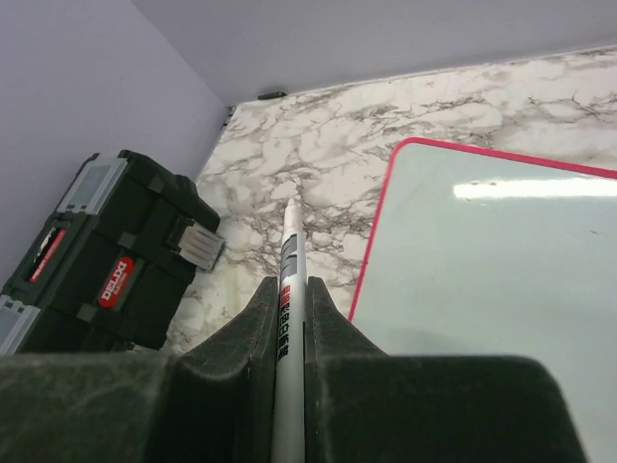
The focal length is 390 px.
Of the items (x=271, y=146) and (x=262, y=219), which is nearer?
(x=262, y=219)

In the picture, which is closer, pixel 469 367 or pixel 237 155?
pixel 469 367

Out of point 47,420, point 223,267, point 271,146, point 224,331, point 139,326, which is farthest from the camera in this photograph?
point 271,146

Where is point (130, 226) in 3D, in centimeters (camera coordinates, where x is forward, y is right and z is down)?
(61.0, -27.8, -0.8)

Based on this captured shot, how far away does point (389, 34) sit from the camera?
2.158 ft

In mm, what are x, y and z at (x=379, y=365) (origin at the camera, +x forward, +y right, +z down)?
(35, 6, 12)

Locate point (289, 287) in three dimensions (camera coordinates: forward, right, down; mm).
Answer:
(130, -6, 19)

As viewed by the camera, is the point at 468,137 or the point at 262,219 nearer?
the point at 468,137

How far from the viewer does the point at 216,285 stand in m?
0.68

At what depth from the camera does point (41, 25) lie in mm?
669

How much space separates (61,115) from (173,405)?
82.8cm

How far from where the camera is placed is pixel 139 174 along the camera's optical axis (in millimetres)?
620

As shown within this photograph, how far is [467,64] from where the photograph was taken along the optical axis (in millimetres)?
650

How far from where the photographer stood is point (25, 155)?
2.165ft

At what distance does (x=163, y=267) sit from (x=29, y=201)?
0.27 m

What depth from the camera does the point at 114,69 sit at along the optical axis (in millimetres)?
774

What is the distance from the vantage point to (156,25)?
83.4cm

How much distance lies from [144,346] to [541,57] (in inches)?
30.15

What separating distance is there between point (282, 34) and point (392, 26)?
21.5 centimetres

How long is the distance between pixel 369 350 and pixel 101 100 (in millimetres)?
841

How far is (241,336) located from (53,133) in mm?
772

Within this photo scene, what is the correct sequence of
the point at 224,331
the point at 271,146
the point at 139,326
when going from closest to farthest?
the point at 224,331 → the point at 139,326 → the point at 271,146

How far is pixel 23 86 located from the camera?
2.140 ft
